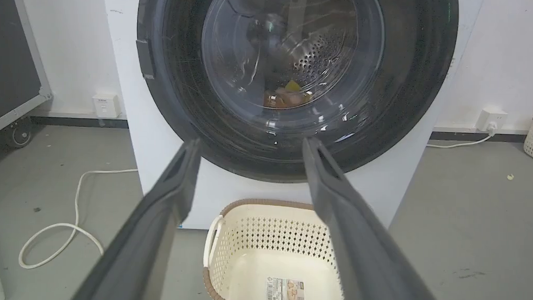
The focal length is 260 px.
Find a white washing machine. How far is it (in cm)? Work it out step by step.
Position in the image: (283, 44)
Edges: (121, 87), (450, 87)
Size in the image = 450 − 121 = 329 px
Real size ≈ 60.3 cm
Distance = focal length × real size / size in the image = 260 × 60.3 / 329 = 47.7 cm
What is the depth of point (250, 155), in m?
0.495
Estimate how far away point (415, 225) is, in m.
0.733
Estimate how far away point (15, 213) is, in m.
0.719
